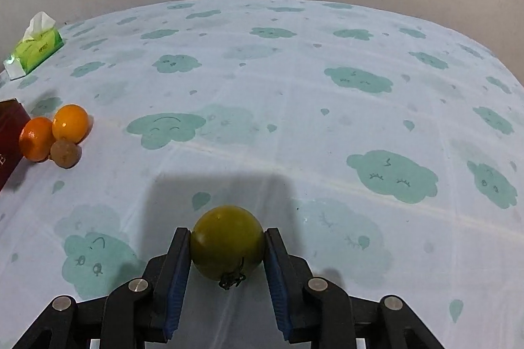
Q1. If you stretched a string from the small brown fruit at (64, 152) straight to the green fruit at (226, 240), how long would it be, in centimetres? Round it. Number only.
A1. 16

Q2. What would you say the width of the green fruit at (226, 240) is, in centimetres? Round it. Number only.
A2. 3

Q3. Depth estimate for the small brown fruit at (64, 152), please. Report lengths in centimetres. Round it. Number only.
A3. 18

